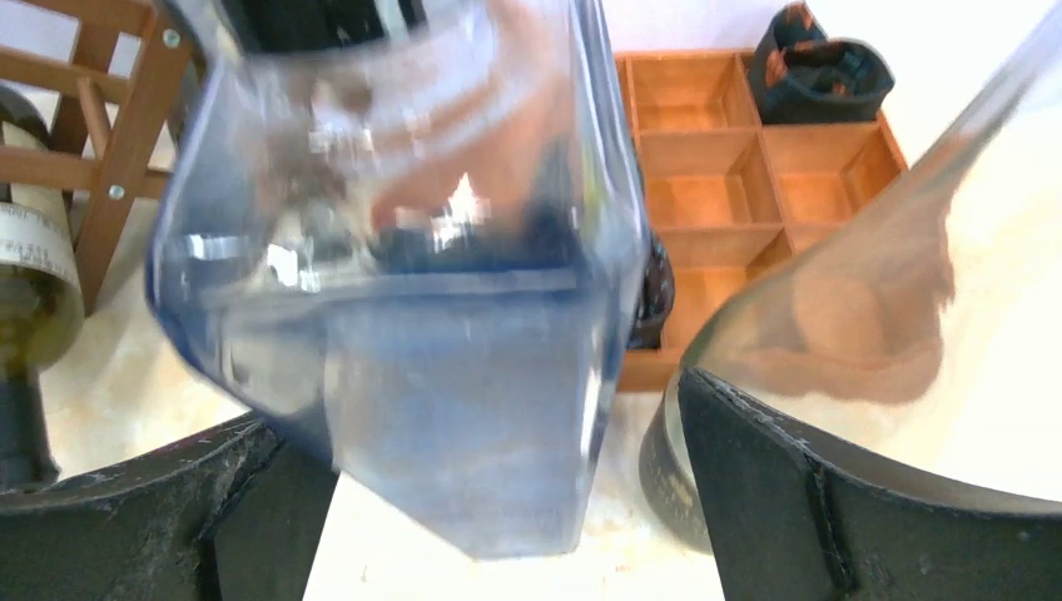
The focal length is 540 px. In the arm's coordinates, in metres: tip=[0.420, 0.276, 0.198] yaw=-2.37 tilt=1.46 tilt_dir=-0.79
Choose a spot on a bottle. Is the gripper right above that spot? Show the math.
Bottle: pixel (41, 307)
Going straight down, the gripper lands at: (542, 520)
Offset right in the picture ≈ -0.257 m
Offset up in the picture ≈ 0.088 m
Picture right, in the arm's axes = (cos(yaw), sin(yaw)) = (cos(-2.37), sin(-2.37)) = (-0.717, -0.697)
Picture up, in the arm's axes = (-sin(yaw), cos(yaw)) = (0.697, -0.717)
Move = offset right · picture right + offset up · picture up = -0.257 · (-0.717, -0.697) + 0.088 · (0.697, -0.717) = (0.246, 0.116) m
Target = tip + move = (0.420, 0.276) + (0.246, 0.116) = (0.666, 0.392) m
Length of the move = √(0.246² + 0.116²) = 0.272 m
Lined up (within 0.02 m)? 0.272 ≥ 0.02, so no
